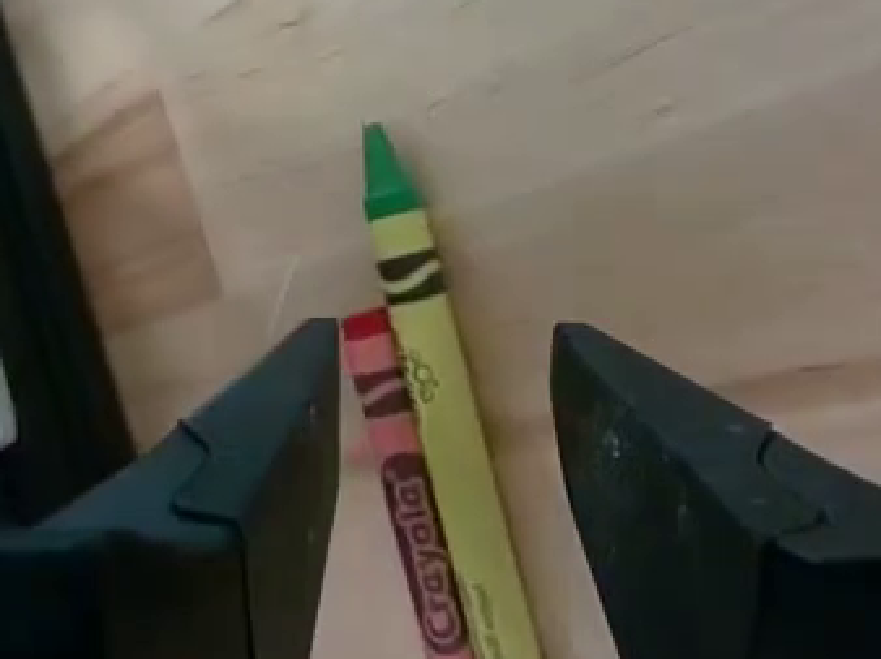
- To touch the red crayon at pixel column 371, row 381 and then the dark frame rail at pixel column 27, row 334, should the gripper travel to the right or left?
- left
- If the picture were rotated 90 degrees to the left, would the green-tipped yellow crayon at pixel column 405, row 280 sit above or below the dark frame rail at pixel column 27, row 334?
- above
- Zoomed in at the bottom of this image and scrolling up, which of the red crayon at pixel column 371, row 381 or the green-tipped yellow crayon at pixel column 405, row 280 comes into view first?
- the red crayon
